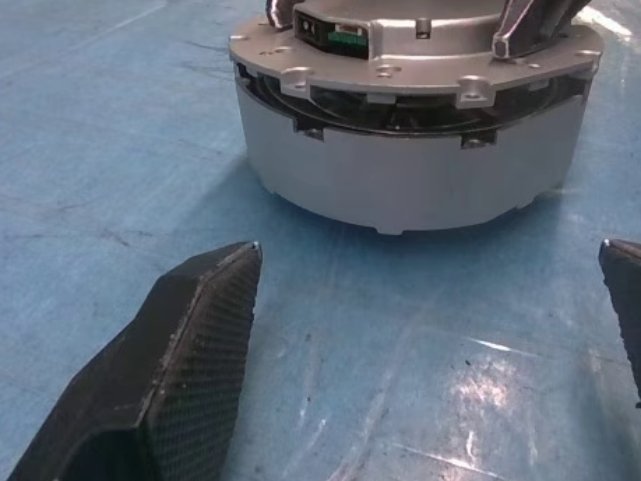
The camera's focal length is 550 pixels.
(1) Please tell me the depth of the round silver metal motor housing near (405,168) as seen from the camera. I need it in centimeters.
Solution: 11
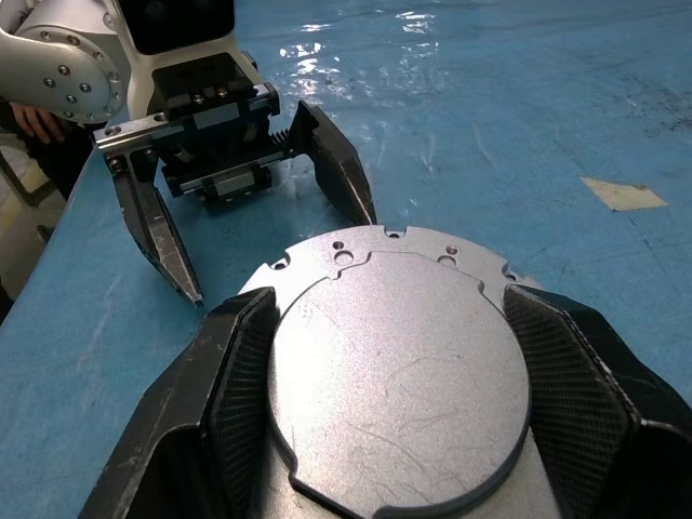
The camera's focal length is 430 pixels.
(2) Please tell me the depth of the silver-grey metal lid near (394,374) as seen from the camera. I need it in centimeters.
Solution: 8
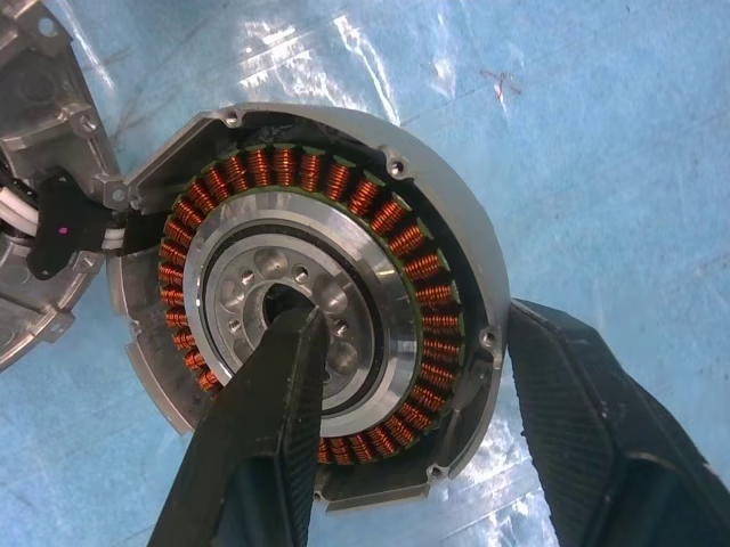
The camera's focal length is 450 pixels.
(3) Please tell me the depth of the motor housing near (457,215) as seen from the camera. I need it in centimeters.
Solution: 9
